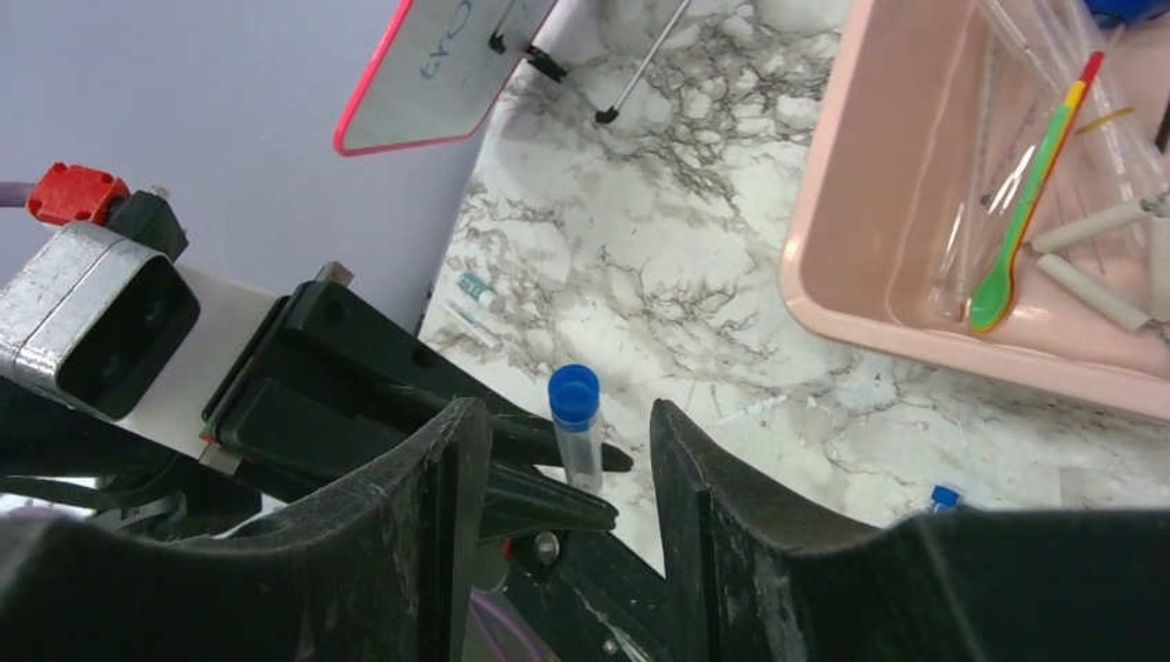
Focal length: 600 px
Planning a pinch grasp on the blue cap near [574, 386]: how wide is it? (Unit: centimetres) 1.3 centimeters
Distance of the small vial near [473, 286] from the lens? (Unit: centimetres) 65.5 centimeters
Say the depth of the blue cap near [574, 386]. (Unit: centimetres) 15.2 centimeters
